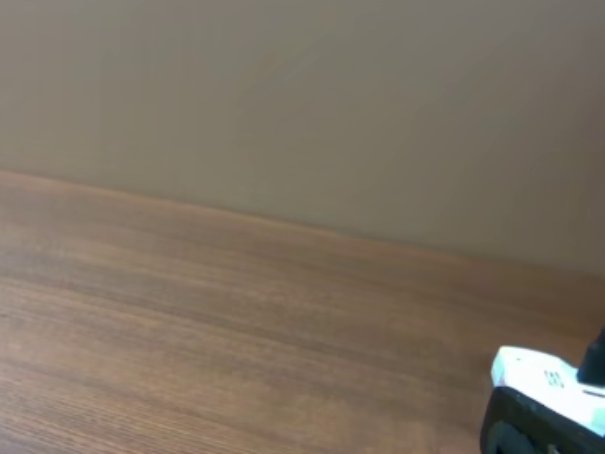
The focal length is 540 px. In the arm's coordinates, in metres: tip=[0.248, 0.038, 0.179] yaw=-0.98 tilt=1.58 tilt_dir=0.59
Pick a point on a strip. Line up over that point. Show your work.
Strip: at (569, 385)
Where the gripper would land: below the image
Error right in the image: about 0.217 m
Error up in the image: about 0.177 m
Image right, in the arm's axes = (cos(yaw), sin(yaw)) = (cos(-0.98), sin(-0.98)) = (0.557, -0.830)
Image up, in the arm's axes = (-sin(yaw), cos(yaw)) = (0.830, 0.557)
Move = error right * image right + error up * image up = 0.217 * (0.557, -0.830) + 0.177 * (0.830, 0.557) = (0.268, -0.082) m
New position = tip + move = (0.248, 0.038) + (0.268, -0.082) = (0.516, -0.044) m
Distance to move = sqrt(0.268^2 + (-0.082)^2) = 0.280 m
Lined up before the move (within 0.02 m)? 0.280 >= 0.02, so no
